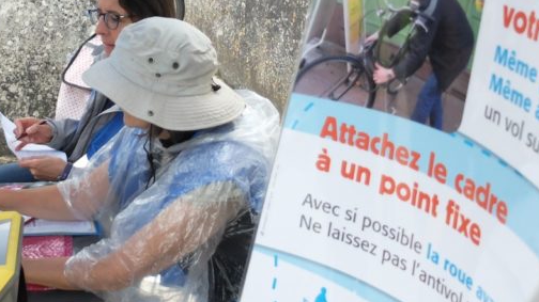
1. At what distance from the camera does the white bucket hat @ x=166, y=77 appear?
2.40 meters
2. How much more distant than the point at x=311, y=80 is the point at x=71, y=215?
1.03 meters
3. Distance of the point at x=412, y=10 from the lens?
1.57 meters
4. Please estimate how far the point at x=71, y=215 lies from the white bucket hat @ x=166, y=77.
0.46 meters
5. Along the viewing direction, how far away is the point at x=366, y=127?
1.62 meters
